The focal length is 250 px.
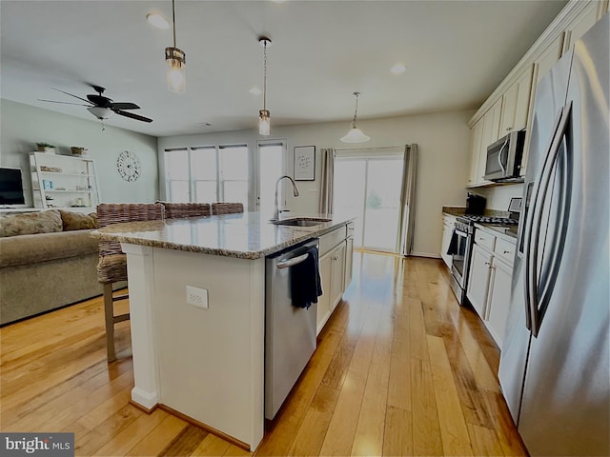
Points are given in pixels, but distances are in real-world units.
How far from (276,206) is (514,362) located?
1.97 meters

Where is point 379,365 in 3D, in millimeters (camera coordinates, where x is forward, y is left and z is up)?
(1705, -507, -927)

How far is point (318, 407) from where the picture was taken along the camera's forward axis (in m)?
1.35

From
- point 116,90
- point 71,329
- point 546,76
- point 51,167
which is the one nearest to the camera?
point 546,76

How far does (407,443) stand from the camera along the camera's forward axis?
1153mm

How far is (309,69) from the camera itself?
121 inches

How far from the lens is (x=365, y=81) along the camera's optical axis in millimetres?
3357

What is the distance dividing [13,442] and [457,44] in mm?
4219

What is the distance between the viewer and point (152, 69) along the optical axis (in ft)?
10.5

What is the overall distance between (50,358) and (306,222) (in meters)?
2.10

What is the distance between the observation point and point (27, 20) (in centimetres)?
231

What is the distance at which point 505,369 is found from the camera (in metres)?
1.35

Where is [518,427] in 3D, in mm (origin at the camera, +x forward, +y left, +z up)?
(1188, -1006, -943)

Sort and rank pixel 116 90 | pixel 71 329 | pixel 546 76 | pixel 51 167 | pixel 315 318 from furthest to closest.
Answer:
pixel 51 167
pixel 116 90
pixel 71 329
pixel 315 318
pixel 546 76

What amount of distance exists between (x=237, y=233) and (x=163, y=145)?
7.03 meters

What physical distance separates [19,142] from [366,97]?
20.5ft

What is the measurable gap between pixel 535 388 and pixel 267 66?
356 centimetres

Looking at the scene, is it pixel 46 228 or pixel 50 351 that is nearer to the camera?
pixel 50 351

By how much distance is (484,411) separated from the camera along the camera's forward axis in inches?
52.6

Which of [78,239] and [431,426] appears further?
[78,239]

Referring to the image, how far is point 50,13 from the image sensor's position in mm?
2221

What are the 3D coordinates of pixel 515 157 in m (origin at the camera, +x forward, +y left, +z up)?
(2.37, -1.98, 0.67)

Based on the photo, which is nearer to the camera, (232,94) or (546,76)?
(546,76)
